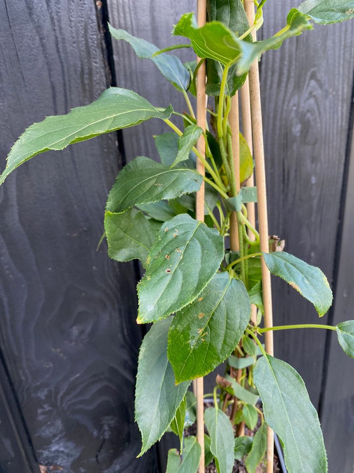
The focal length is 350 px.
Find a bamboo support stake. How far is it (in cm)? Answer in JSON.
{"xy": [250, 142], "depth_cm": 35.5}
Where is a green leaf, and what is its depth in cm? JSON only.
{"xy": [155, 387], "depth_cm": 29.3}
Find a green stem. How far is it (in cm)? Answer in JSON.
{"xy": [296, 326], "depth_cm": 31.1}
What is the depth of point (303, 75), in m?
0.438
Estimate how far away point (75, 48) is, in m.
0.393
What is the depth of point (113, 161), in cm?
44.1
